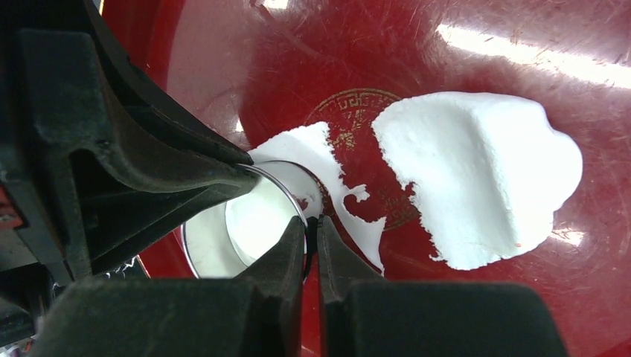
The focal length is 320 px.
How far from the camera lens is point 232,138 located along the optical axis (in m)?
0.180

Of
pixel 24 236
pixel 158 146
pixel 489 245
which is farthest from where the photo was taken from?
pixel 489 245

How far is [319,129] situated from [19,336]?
0.428ft

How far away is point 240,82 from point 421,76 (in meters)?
0.091

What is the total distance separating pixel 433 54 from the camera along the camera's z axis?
0.130 metres

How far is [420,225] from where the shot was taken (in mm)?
151

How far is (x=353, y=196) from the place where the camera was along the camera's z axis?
160 millimetres

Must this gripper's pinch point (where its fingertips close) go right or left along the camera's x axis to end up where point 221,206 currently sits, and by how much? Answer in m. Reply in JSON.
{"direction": "left", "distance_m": 0.044}

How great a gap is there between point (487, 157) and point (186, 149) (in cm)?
11.5

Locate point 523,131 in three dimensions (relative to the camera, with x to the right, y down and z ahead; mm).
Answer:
(76, -18, 116)

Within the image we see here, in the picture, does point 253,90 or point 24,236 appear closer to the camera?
point 24,236

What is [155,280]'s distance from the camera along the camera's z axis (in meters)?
0.034

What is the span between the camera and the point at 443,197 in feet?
0.465

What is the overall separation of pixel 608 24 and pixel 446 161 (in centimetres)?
6.8

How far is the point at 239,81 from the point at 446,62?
10.0cm

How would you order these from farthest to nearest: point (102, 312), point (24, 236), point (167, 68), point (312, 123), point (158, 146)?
point (167, 68)
point (312, 123)
point (158, 146)
point (24, 236)
point (102, 312)

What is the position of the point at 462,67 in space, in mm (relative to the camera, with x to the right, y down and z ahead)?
(58, -46, 127)

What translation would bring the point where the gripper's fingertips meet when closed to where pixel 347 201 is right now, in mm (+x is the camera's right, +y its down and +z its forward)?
(24, -8, 13)

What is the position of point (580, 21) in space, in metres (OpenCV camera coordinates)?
(0.091, -0.055, 0.110)

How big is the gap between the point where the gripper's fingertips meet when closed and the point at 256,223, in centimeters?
3.3

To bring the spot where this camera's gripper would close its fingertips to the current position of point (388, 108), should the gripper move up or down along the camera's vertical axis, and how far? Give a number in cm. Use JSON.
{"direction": "up", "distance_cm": 4.9}

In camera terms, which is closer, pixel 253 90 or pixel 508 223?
pixel 508 223

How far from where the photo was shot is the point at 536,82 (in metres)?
0.119

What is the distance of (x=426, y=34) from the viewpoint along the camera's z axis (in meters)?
0.129

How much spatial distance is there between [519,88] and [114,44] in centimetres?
13.6

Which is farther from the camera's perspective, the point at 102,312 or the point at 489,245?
the point at 489,245

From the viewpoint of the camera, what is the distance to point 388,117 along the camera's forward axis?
14.2cm
